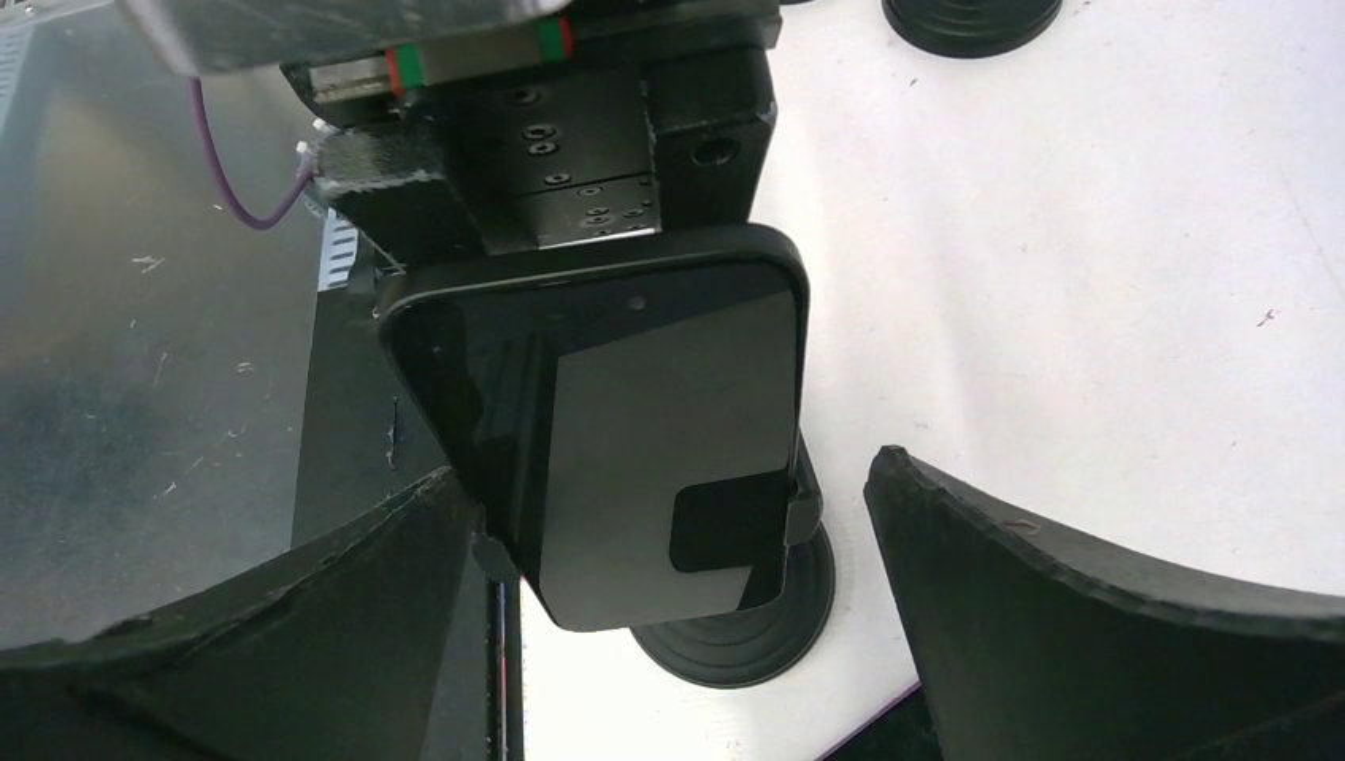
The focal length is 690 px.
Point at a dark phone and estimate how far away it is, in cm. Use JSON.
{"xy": [600, 357], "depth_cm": 11.7}
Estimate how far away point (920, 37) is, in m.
0.439
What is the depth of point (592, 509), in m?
0.148
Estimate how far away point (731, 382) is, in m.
0.123
